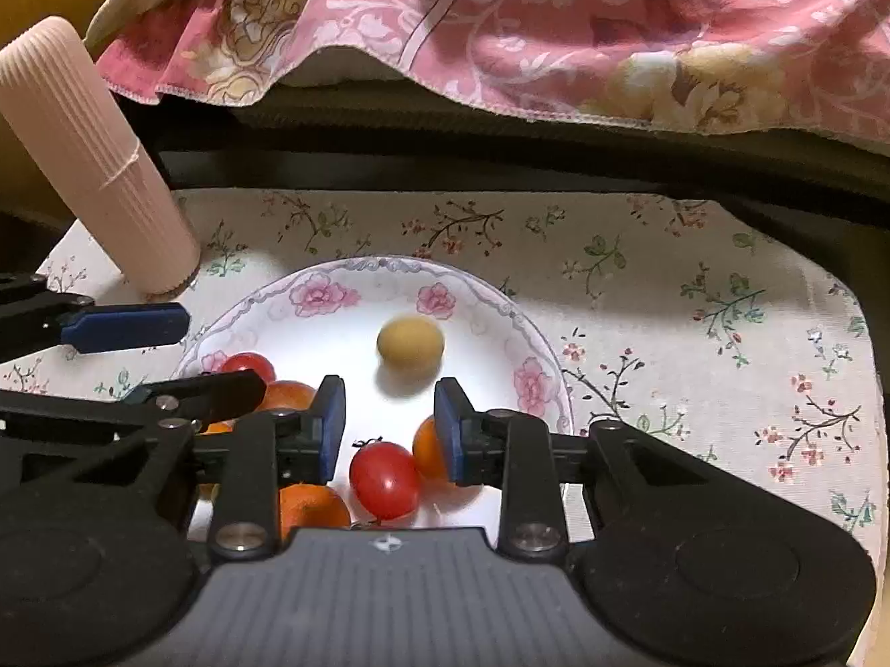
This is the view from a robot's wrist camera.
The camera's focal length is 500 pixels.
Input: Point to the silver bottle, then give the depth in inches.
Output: not visible
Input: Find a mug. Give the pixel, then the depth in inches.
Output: not in frame
